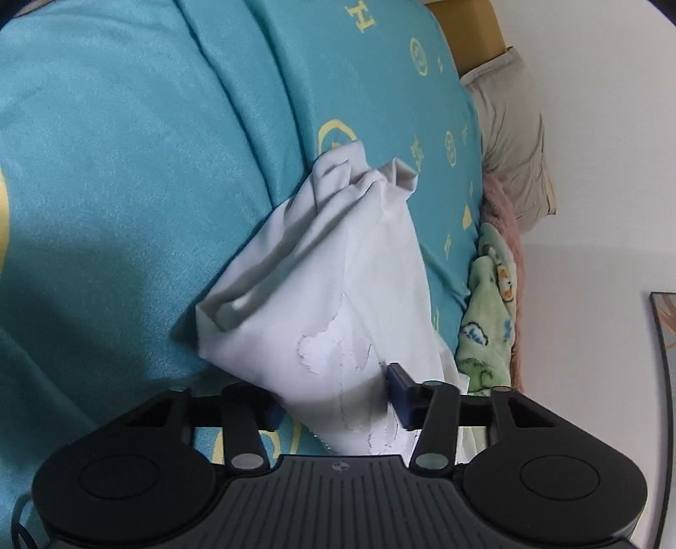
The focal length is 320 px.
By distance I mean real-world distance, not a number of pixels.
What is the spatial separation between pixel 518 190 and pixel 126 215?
3.677 ft

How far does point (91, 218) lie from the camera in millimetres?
89

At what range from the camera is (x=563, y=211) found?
3.540 ft

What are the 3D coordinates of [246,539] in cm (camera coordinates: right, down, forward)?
(-1.6, 4.0, 3.9)

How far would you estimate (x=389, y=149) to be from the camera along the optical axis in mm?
309

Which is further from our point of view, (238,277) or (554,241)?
(554,241)

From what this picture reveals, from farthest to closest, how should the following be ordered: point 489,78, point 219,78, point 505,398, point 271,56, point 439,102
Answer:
1. point 489,78
2. point 439,102
3. point 271,56
4. point 219,78
5. point 505,398

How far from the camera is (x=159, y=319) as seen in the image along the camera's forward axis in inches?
4.66

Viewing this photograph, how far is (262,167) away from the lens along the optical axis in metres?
0.164

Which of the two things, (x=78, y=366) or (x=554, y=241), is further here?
(x=554, y=241)

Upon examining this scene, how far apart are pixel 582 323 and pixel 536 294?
239 millimetres

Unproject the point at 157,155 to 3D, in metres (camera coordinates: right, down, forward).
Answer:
(-0.080, -0.061, 0.111)

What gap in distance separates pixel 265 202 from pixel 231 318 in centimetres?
7.9

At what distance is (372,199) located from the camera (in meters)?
0.170

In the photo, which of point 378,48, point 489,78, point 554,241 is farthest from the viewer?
point 554,241

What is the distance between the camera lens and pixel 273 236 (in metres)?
0.158

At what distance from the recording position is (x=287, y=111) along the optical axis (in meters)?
0.174

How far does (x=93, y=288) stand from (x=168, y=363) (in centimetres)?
4.7

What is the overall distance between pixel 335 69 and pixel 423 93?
0.930 ft

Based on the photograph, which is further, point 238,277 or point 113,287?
point 238,277

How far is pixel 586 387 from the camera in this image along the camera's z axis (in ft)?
2.511

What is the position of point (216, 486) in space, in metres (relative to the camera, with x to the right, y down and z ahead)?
(-0.025, 0.038, 0.051)

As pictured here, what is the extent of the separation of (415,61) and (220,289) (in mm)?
481
